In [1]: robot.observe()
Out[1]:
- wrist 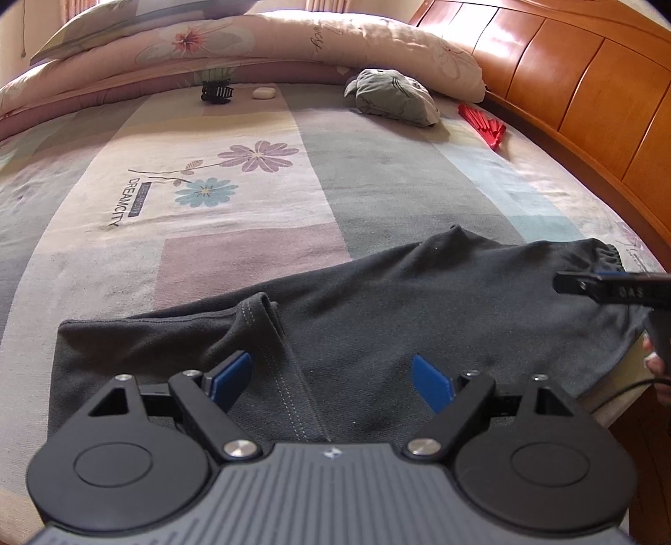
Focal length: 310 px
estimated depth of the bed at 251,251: 27 cm.
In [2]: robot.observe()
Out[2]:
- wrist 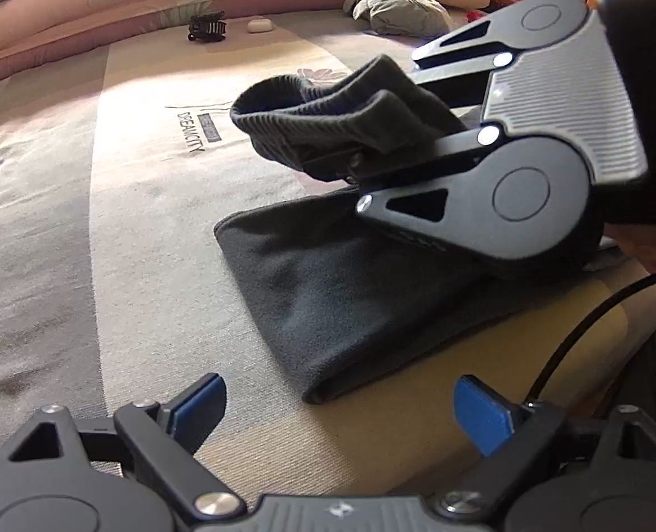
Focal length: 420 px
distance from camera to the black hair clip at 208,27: 66 cm.
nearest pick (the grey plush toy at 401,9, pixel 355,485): Pixel 355,485.
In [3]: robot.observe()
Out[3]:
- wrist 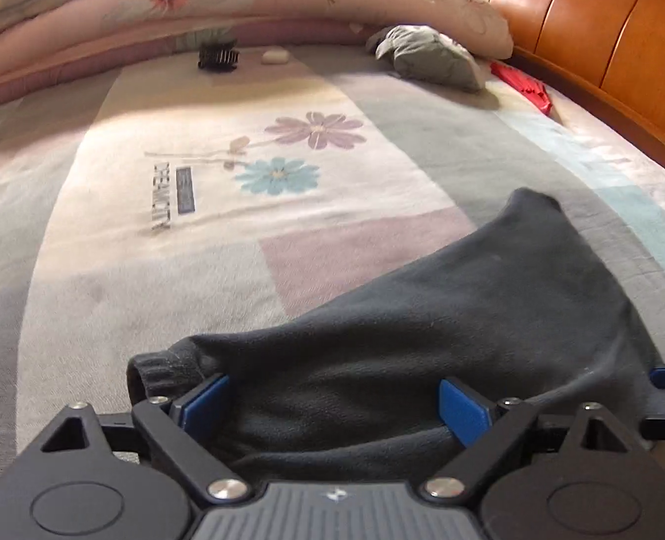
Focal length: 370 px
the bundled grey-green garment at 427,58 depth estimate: 54 cm.
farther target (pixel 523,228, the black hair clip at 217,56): The black hair clip at 217,56.
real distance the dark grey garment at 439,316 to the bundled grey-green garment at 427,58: 55 cm.
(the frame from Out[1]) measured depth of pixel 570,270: 31 cm.
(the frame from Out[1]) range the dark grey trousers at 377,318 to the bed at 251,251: 13 cm.
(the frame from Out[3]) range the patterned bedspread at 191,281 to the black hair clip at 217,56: 50 cm.
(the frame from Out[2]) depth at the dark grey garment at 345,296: 23 cm.
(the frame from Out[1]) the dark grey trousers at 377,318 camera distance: 22 cm.
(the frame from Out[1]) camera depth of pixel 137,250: 25 cm.
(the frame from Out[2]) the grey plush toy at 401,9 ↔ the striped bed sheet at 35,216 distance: 68 cm.
